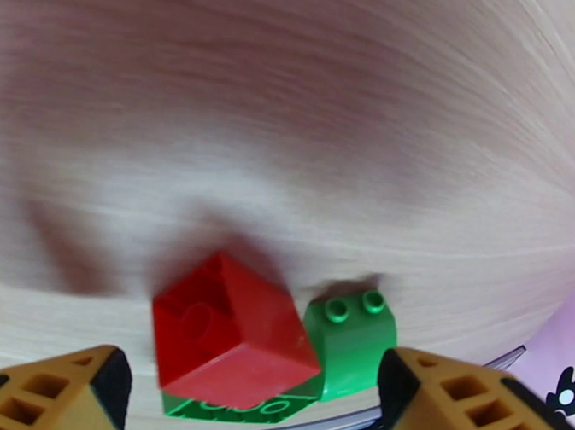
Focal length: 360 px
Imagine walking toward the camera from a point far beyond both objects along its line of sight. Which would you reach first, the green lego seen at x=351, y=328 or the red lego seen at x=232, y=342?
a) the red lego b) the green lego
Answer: b
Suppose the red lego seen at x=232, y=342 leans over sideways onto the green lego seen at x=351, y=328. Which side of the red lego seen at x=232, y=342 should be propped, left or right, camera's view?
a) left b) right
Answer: b
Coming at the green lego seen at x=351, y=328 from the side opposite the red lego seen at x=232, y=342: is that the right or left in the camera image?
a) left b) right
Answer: b
